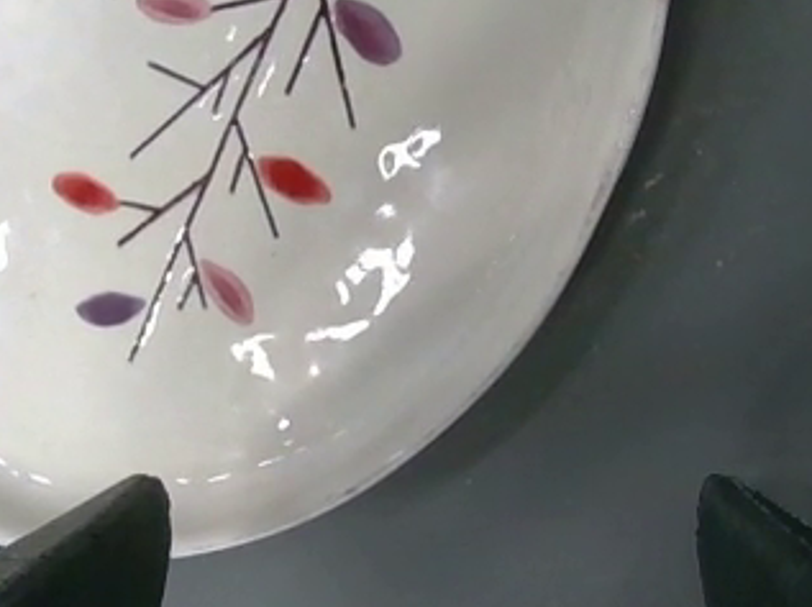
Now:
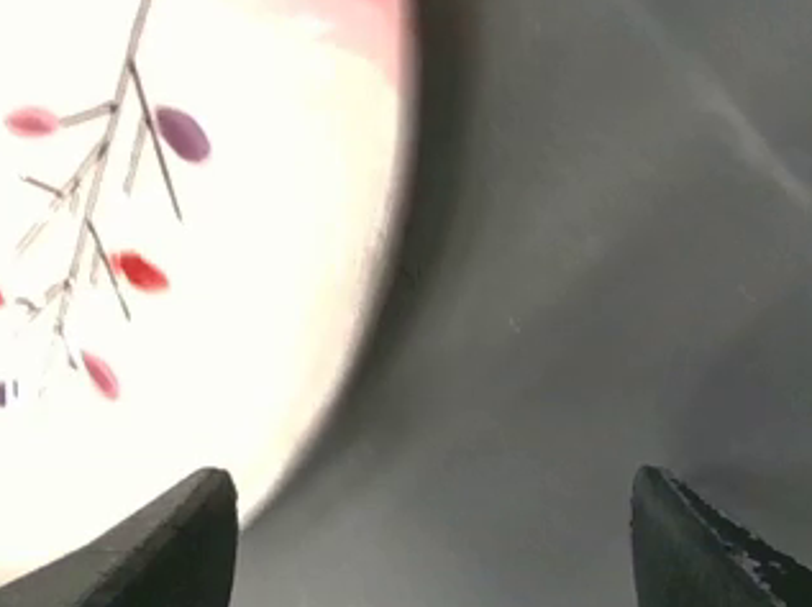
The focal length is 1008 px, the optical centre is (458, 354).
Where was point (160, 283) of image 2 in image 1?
[319, 195]
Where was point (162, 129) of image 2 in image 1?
[342, 24]
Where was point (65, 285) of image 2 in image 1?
[196, 191]
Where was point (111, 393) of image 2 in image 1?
[242, 314]
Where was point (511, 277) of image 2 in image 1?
[726, 215]
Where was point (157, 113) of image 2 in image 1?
[338, 6]
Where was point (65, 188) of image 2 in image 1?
[211, 82]
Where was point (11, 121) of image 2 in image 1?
[149, 3]
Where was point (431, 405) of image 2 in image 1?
[618, 345]
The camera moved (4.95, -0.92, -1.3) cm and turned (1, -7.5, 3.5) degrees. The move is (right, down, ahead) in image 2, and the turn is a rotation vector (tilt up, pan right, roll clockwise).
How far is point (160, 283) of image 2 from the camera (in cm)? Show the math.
In image 1: (319, 195)
Lens distortion: small
Without the rotation = (319, 195) rotated by (-1, 7.5, -3.5) degrees = (443, 219)
Disparity in x = 443 − 160 = 283 px
Pixels from centre = 443 − 458 = -15 px
Depth = (focal length × move right − pixels from centre × move ahead) / disparity = (1008 × 4.95 − (-15) × (-1.3)) / 283 = (4989.6 − 19.5) / 283 = 4970.1 / 283 = 17.6 cm
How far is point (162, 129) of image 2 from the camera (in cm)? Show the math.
In image 1: (342, 24)
Lens distortion: small
Without the rotation = (342, 24) rotated by (-1, 7.5, -3.5) degrees = (456, 49)
Disparity in x = 456 − 162 = 294 px
Pixels from centre = 456 − 458 = -2 px
Depth = (focal length × move right − pixels from centre × move ahead) / disparity = (1008 × 4.95 − (-2) × (-1.3)) / 294 = (4989.6 − 2.6) / 294 = 4987 / 294 = 17.0 cm
